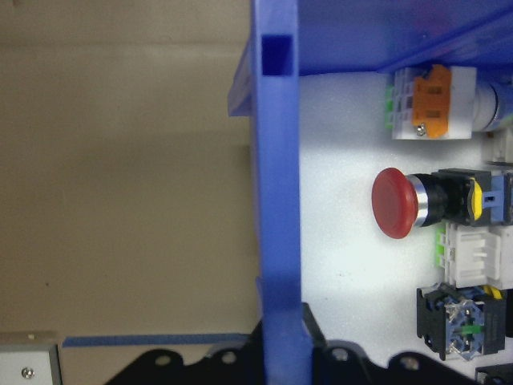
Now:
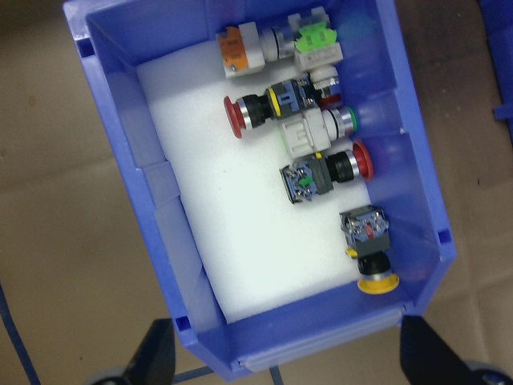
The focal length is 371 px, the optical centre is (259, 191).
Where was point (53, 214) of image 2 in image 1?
[60, 99]
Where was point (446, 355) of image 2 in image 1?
on the gripper
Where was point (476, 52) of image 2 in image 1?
out of view
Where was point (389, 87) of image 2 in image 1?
out of view
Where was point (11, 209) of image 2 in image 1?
[9, 78]
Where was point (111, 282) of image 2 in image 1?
[108, 205]
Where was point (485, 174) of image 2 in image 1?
out of view
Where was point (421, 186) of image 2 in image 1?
out of view
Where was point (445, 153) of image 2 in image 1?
out of view
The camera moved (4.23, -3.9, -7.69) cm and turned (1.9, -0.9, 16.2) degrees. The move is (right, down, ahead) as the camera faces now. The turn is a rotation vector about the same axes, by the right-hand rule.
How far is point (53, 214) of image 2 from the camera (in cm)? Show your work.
In image 1: (60, 99)
Lens distortion: small
Corrected for the turn = (60, 99) rotated by (-1.9, 0.9, -16.2) degrees = (53, 170)
Disparity in y = 170 - 214 = -44 px
Pixels from centre = 170 - 191 = -21 px
Depth = (focal length * move down - pixels from centre * move ahead) / disparity = (371 * (-3.9) - (-21) * (-7.69)) / (-44) = (-1446.9 - 161.49) / (-44) = -1608.39 / (-44) = 36.6 cm
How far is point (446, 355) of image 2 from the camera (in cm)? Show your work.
In image 1: it moves with the camera, so can't triangulate
Depth ~ 11.5 cm
